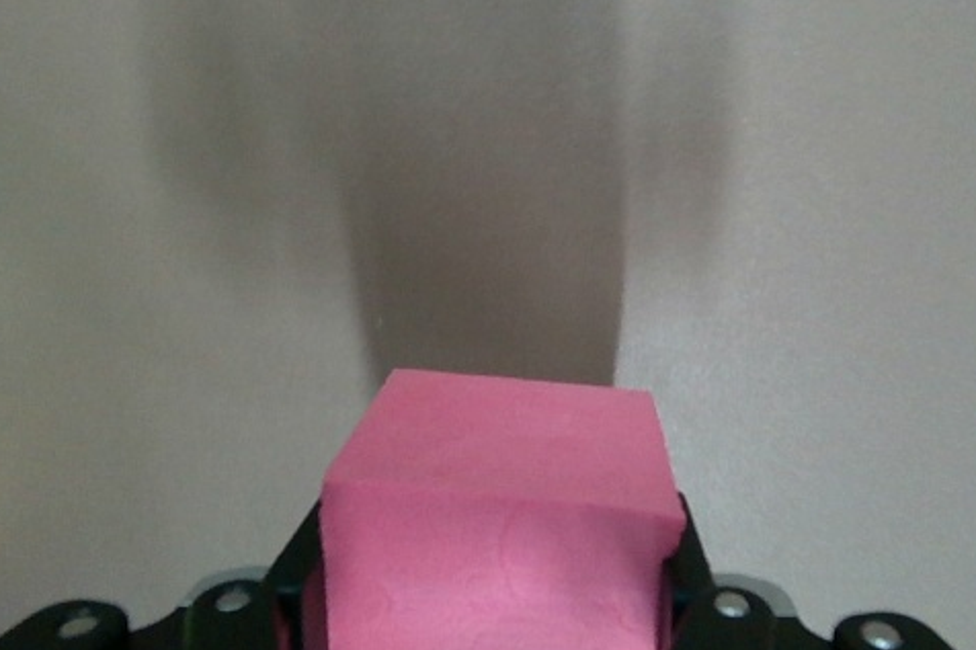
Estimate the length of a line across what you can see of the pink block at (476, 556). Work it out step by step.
True size ≈ 5.5 cm
Edges: (327, 553), (662, 560)
Size in pixels = √((662 - 327)² + (560 - 553)²) = 335 px
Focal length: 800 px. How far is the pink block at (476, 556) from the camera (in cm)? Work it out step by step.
Distance = focal length · true size / size in pixels = 800 · 5.5 / 335 = 13.1 cm
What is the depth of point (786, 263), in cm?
20.8
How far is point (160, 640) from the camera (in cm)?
11.3
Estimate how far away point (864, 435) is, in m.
0.219
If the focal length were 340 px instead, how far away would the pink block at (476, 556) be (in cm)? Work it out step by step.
Distance = focal length · true size / size in pixels = 340 · 5.5 / 335 = 5.6 cm
